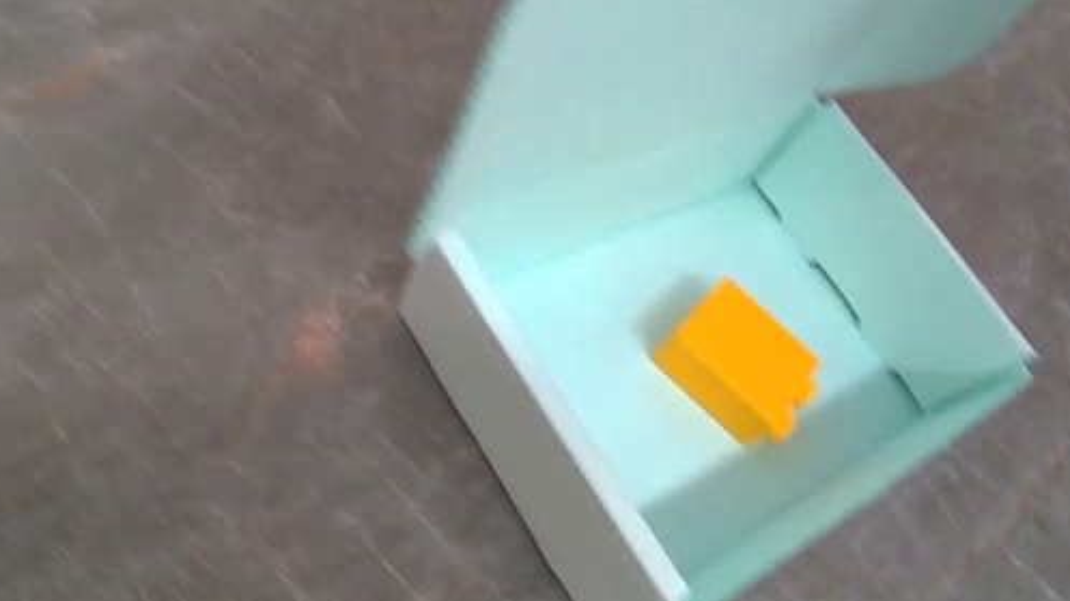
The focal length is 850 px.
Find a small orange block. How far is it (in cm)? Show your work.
Position in the image: (733, 358)
Endpoints: (690, 317), (794, 414)
Apparent span = √((794 - 690)² + (414 - 317)²) = 142 px
Real span ≈ 4.0 cm
Distance from the camera = focal length · real span / apparent span = 850 · 4.0 / 142 = 23.9 cm
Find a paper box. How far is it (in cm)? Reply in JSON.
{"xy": [651, 149], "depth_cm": 22.2}
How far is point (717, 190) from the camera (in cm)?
28.6
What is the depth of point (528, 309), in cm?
24.4
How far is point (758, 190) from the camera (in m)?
0.300
